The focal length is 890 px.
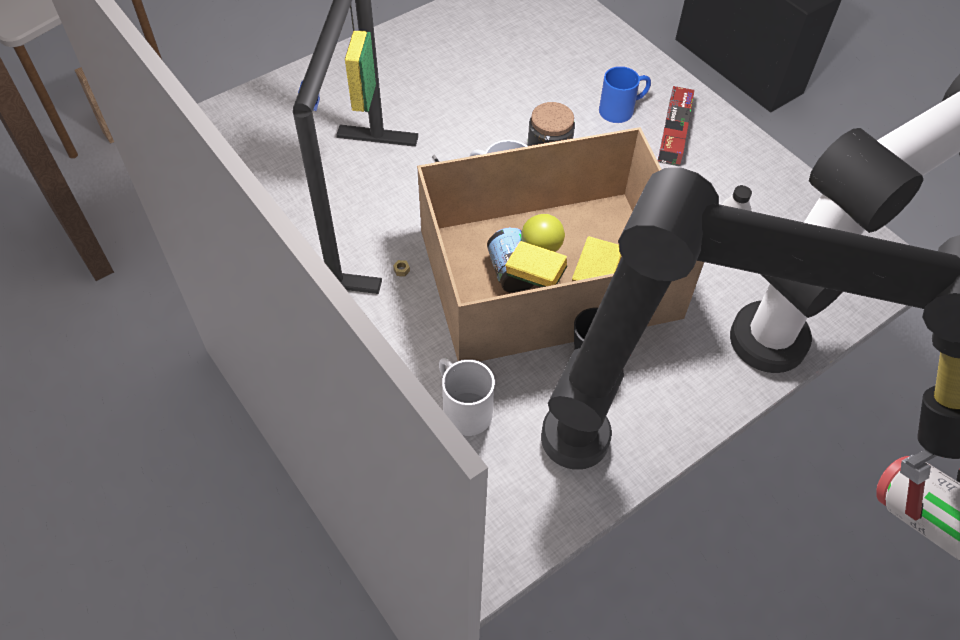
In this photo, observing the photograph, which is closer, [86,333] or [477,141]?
[477,141]

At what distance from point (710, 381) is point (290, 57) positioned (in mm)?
2193

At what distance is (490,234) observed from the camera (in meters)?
1.640

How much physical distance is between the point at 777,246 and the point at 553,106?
2.727ft

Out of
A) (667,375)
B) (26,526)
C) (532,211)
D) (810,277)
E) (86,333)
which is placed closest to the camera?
(810,277)

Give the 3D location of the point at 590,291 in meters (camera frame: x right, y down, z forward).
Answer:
(0.173, -0.045, 1.400)

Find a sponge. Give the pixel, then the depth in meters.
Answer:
(536, 265), 1.469 meters

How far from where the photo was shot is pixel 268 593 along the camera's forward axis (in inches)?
81.06

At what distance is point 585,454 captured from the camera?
1357mm

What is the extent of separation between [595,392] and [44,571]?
1.533 m

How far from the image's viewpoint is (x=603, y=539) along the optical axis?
7.035 feet

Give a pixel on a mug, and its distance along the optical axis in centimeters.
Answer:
(621, 93), 175.1 centimeters

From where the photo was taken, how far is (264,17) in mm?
3236

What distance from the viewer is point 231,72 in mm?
3066

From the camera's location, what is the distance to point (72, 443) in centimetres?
226.6

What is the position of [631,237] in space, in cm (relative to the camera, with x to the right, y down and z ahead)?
(15.7, -8.5, 92.4)

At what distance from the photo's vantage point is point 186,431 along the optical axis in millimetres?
2290

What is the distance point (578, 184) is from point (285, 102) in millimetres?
643

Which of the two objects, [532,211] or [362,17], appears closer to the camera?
[362,17]
